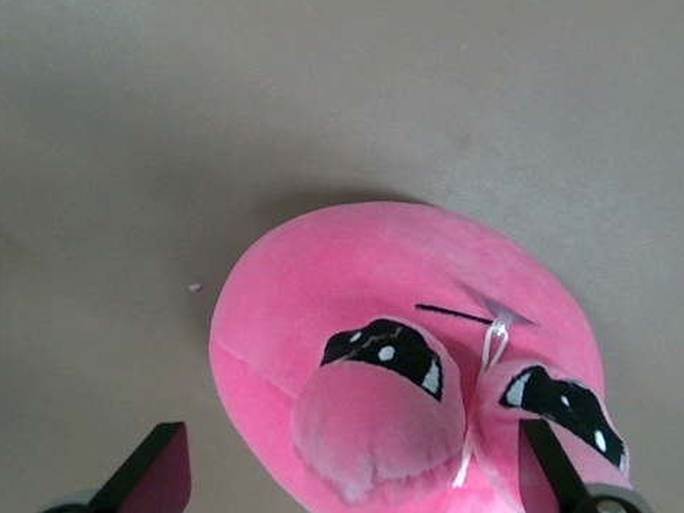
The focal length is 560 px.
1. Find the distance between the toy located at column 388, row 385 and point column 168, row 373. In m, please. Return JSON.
{"estimate_m": 0.217}
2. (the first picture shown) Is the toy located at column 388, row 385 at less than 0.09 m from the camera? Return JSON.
{"estimate": false}
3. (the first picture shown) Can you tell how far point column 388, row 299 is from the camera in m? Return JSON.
{"estimate_m": 0.210}
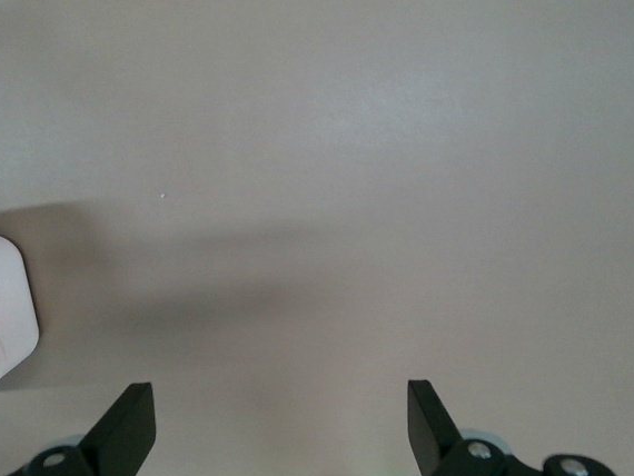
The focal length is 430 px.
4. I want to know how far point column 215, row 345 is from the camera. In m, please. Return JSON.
{"estimate_m": 0.647}
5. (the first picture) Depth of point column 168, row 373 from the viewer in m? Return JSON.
{"estimate_m": 0.342}
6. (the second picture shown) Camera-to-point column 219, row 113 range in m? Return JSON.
{"estimate_m": 0.587}
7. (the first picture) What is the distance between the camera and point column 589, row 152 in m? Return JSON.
{"estimate_m": 0.305}
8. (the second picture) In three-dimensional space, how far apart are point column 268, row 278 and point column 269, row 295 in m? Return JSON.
{"estimate_m": 0.025}
